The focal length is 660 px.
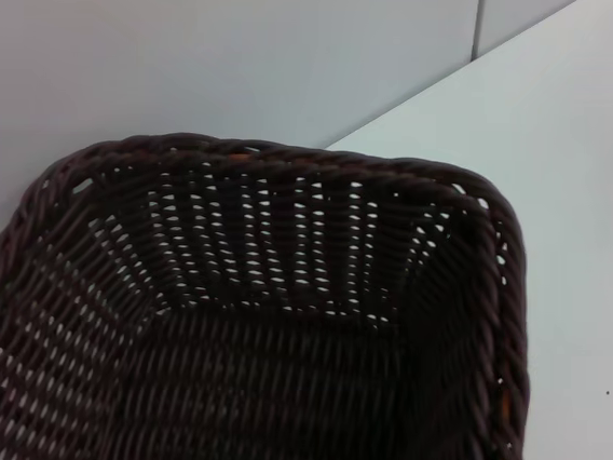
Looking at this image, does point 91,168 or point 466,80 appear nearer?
point 91,168

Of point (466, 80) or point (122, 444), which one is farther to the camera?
point (466, 80)

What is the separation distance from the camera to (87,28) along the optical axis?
0.28 meters

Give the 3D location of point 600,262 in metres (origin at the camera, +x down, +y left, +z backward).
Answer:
(0.016, -0.145, -0.330)

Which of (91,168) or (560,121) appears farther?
(560,121)

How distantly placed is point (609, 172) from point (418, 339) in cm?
14.9

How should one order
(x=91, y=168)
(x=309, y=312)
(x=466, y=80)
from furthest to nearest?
(x=466, y=80)
(x=309, y=312)
(x=91, y=168)

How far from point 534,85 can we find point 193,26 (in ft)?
0.72

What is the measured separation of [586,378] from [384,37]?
0.684ft

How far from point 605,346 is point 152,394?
212 mm

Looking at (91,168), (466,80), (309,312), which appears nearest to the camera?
(91,168)

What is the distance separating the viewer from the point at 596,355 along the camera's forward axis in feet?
0.99

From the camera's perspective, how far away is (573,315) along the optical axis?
1.034ft

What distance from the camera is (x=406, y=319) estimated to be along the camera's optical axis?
0.31 metres

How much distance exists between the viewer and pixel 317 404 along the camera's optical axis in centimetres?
30.5

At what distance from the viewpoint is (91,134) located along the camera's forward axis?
30.6 cm

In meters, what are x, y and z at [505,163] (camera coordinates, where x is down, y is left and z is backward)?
(-0.038, -0.113, -0.378)

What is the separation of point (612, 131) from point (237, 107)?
213 millimetres

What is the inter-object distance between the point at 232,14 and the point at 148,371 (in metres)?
0.18

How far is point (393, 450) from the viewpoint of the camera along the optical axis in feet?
0.95

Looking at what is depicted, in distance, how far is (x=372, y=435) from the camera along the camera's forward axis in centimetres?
29.4

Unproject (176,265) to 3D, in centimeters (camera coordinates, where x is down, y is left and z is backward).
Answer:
(1.7, 6.5, -32.6)

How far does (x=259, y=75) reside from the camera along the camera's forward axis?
341 millimetres
